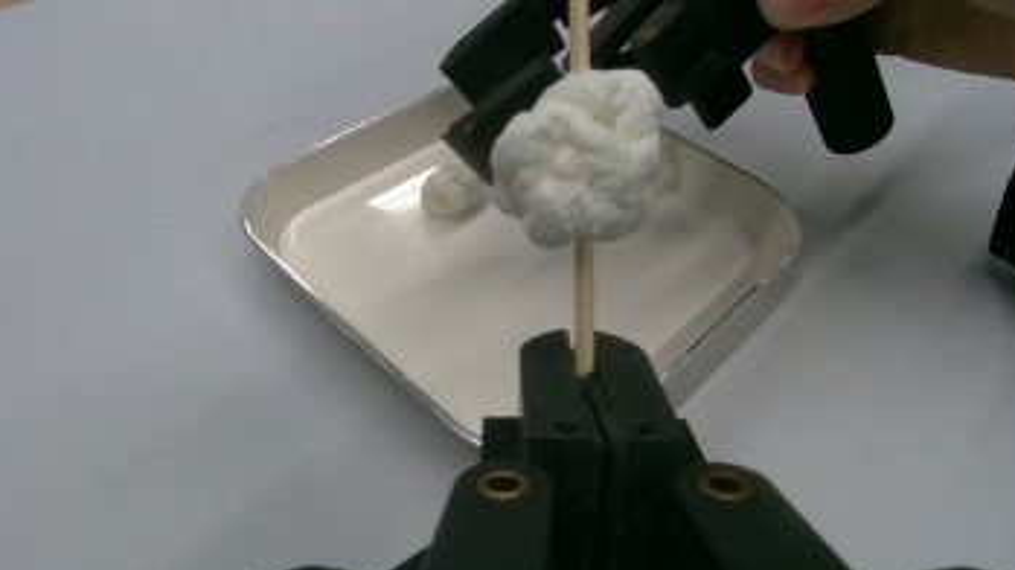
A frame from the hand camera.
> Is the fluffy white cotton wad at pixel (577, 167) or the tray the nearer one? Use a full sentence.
Of the two, the fluffy white cotton wad at pixel (577, 167) and the tray, the one nearest the camera is the fluffy white cotton wad.
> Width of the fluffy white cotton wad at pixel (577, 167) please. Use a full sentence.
Width-wise, the fluffy white cotton wad at pixel (577, 167) comes in at 2.5 cm.
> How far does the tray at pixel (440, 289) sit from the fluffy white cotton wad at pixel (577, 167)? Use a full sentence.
The real-world distance between the fluffy white cotton wad at pixel (577, 167) and the tray at pixel (440, 289) is approximately 12.3 cm.
